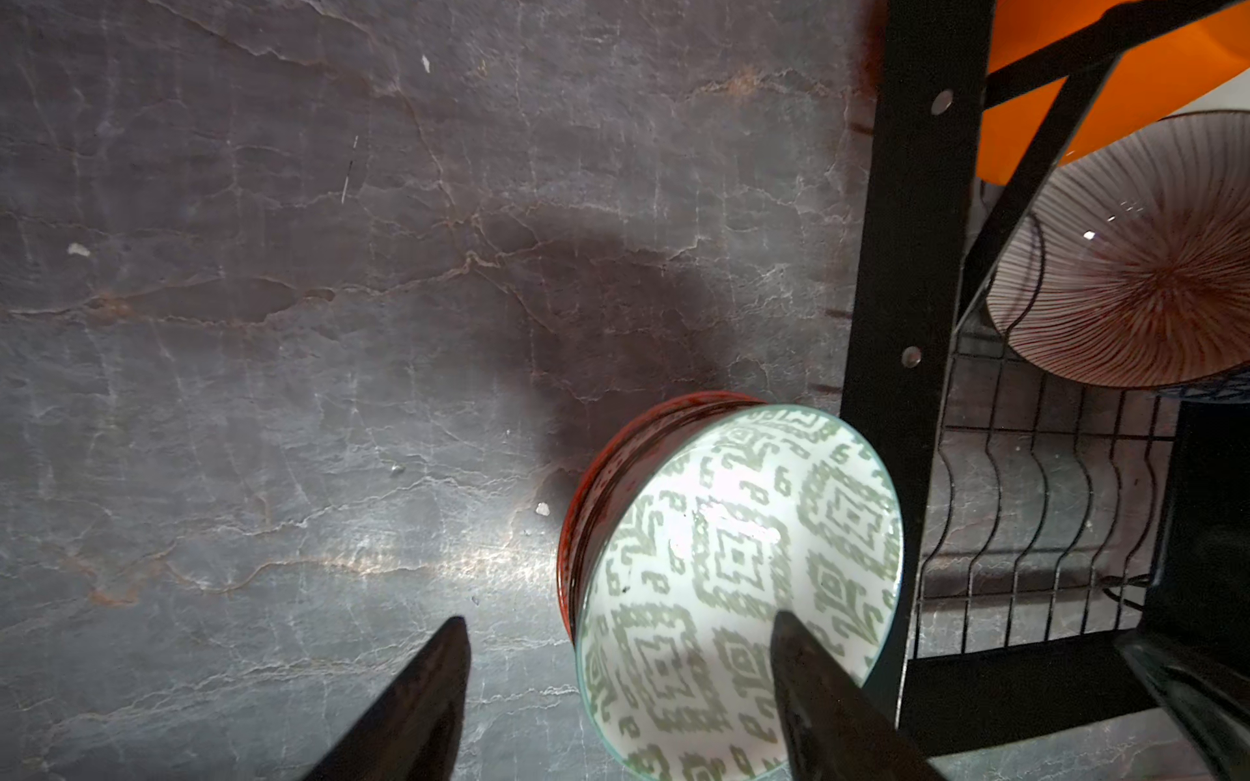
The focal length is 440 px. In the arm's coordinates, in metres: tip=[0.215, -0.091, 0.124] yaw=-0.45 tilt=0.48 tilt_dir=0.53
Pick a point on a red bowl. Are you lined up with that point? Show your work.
Red bowl: at (603, 466)
Spot straight below the gripper: (588, 564)
Error right in the image ≈ 0.010 m
Error up in the image ≈ 0.020 m
Image right, in the arm's axes = (cos(yaw), sin(yaw)) = (cos(-0.45), sin(-0.45)) = (0.900, -0.435)
Image up, in the arm's axes = (-sin(yaw), cos(yaw)) = (0.435, 0.900)
Move = error right × image right + error up × image up = 0.010 × (0.900, -0.435) + 0.020 × (0.435, 0.900) = (0.018, 0.014) m
New position = tip + move = (0.215, -0.091) + (0.018, 0.014) = (0.233, -0.077) m
Distance to move = √(0.018² + 0.014²) = 0.023 m
Lined up (within 0.02 m)? 0.023 ≥ 0.02, so no
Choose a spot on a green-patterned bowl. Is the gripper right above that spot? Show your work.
Green-patterned bowl: at (736, 539)
Spot straight below the gripper: (588, 564)
Error right in the image ≈ 0.071 m
Error up in the image ≈ -0.017 m (as if seen from straight overhead; perspective puts the point's pixel above the landing spot)
Image right, in the arm's axes = (cos(yaw), sin(yaw)) = (cos(-0.45), sin(-0.45)) = (0.900, -0.435)
Image up, in the arm's axes = (-sin(yaw), cos(yaw)) = (0.435, 0.900)
Move = error right × image right + error up × image up = 0.071 × (0.900, -0.435) + (-0.017) × (0.435, 0.900) = (0.057, -0.046) m
New position = tip + move = (0.215, -0.091) + (0.057, -0.046) = (0.272, -0.137) m
Distance to move = √(0.057² + (-0.046)²) = 0.073 m
Lined up (within 0.02 m)? 0.073 ≥ 0.02, so no
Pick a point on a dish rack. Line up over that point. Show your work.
Dish rack: at (899, 271)
Spot straight below the gripper: (588, 564)
Error right in the image ≈ 0.141 m
Error up in the image ≈ 0.089 m
Image right, in the arm's axes = (cos(yaw), sin(yaw)) = (cos(-0.45), sin(-0.45)) = (0.900, -0.435)
Image up, in the arm's axes = (-sin(yaw), cos(yaw)) = (0.435, 0.900)
Move = error right × image right + error up × image up = 0.141 × (0.900, -0.435) + 0.089 × (0.435, 0.900) = (0.166, 0.019) m
New position = tip + move = (0.215, -0.091) + (0.166, 0.019) = (0.381, -0.072) m
Distance to move = √(0.166² + 0.019²) = 0.167 m
Lined up before moving (within 0.02 m)? 0.167 ≥ 0.02, so no
